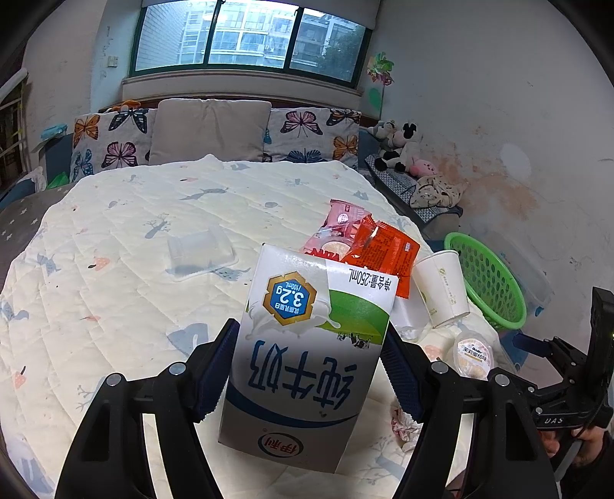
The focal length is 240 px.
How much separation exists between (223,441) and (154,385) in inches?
2.20

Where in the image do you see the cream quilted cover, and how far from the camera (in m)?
(115, 268), 0.232 m

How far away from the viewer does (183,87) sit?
49.80 inches

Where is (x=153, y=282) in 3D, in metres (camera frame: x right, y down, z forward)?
(-0.177, 0.025, 0.233)

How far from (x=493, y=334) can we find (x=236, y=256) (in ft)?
1.297

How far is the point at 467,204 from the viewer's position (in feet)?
3.337

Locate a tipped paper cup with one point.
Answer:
(441, 288)

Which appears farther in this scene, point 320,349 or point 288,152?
point 288,152

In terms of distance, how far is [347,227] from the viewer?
1.110ft

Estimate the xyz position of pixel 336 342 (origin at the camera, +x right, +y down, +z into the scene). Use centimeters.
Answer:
(1.3, 3.4, 9.4)

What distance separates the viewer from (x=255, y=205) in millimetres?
393

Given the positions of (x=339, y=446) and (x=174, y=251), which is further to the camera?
(x=174, y=251)

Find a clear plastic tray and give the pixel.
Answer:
[199, 254]

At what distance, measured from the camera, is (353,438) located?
0.155 metres

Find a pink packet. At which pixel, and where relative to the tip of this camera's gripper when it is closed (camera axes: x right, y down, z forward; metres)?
[343, 217], offset (0.059, -0.102, 0.231)

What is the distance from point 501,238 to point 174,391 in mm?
1262

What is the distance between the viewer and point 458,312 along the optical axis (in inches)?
9.00

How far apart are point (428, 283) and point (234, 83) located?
1.937 metres

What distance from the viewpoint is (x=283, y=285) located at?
10.0 centimetres

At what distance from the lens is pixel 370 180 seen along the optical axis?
56.19 inches

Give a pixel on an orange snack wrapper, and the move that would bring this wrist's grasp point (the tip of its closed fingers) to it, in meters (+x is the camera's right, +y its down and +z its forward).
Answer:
[383,250], offset (0.093, -0.048, 0.139)

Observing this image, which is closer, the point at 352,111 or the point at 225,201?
the point at 225,201

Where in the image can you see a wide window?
(250, 39)
